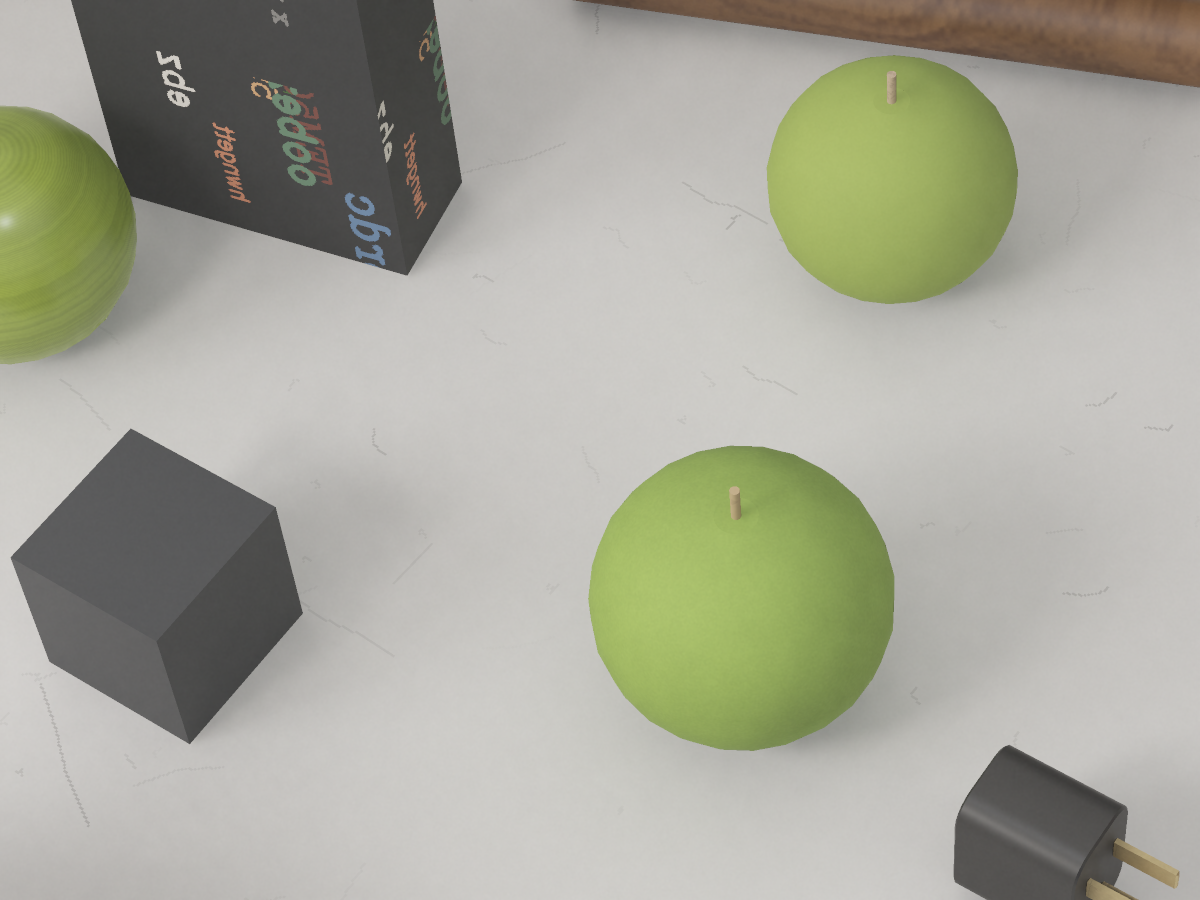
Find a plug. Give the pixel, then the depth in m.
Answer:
(1044, 836), 0.767 m

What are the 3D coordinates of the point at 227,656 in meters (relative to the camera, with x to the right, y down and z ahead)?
(-0.095, 0.053, 0.841)

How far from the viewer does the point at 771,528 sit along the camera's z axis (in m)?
0.79

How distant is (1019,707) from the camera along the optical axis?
83.3 centimetres

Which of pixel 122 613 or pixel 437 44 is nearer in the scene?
pixel 122 613

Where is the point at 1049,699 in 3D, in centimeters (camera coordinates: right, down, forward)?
(11.3, 6.3, 83.4)

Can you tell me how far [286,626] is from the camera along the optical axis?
33.92 inches

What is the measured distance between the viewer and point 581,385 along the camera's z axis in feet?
2.97

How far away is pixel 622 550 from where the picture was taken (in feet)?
2.62

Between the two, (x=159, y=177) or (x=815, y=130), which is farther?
(x=159, y=177)

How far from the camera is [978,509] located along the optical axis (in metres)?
0.87

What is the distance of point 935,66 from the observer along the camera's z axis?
88.9 centimetres

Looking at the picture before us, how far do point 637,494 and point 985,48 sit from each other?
217mm

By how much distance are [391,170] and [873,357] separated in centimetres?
14.1

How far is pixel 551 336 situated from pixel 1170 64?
0.19 metres

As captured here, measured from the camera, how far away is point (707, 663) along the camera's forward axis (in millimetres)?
784

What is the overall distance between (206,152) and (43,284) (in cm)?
7.0
